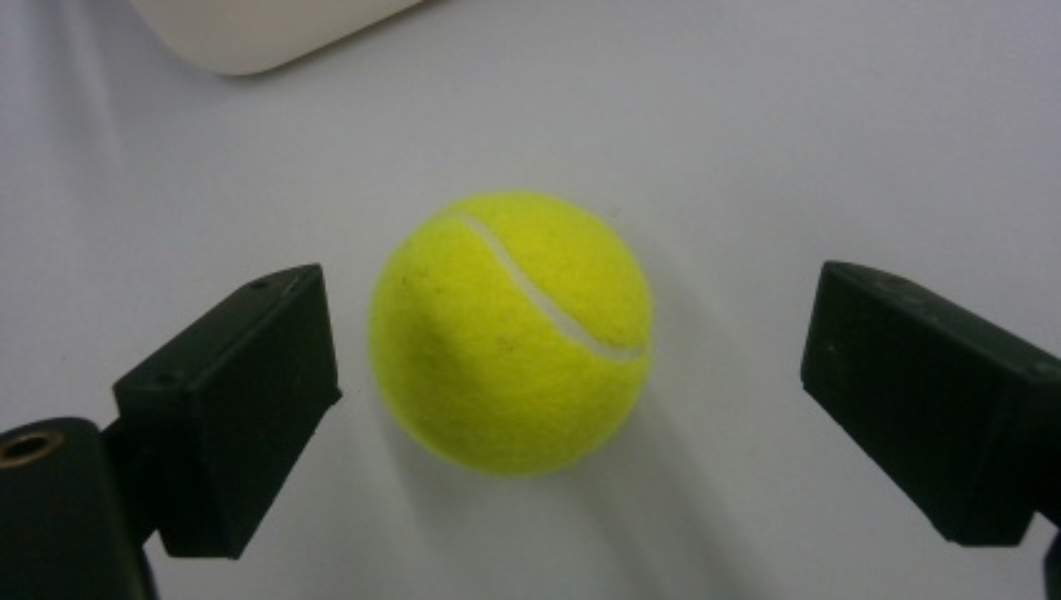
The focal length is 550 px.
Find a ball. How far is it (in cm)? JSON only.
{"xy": [509, 331], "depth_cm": 10.8}
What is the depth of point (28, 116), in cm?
22.4
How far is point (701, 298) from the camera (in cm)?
17.2
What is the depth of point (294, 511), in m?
0.150
